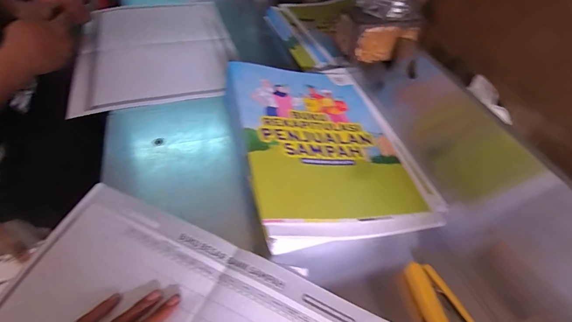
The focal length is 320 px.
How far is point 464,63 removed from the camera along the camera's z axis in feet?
1.292

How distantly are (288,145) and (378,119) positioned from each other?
0.565 feet

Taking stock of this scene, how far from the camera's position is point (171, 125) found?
0.531 m

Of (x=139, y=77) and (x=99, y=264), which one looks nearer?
(x=99, y=264)

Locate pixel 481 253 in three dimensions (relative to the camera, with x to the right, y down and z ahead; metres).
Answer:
(0.252, 0.120, 0.408)

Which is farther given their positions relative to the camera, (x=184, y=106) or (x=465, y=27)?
(x=184, y=106)

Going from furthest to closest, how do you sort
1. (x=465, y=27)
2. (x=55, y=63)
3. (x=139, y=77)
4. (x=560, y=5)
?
1. (x=139, y=77)
2. (x=55, y=63)
3. (x=465, y=27)
4. (x=560, y=5)

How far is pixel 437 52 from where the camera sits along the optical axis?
1.401 feet

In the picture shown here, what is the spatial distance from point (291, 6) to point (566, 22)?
2.116 feet

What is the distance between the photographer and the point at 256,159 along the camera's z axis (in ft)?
1.254

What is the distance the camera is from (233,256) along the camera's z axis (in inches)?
14.89

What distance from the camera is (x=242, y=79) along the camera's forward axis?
0.483m

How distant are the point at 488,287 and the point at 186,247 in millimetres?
375

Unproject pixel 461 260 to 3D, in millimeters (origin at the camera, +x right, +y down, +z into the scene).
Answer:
(231, 132, 416)

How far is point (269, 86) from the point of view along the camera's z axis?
0.493 m

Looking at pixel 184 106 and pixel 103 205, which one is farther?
pixel 184 106

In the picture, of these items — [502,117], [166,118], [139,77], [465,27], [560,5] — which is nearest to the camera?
[560,5]

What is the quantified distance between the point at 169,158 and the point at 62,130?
0.984ft

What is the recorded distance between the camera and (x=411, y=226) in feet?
1.229

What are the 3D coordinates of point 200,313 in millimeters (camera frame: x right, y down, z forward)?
(-91, 161, 334)

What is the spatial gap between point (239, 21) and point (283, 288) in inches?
41.43

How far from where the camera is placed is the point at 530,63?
317mm

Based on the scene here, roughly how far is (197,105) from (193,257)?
290 millimetres
